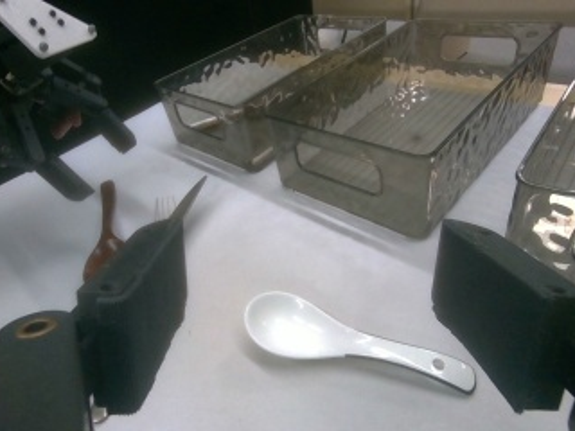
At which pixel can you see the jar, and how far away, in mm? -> Not in view
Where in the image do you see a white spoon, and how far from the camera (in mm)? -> (344, 340), 235mm
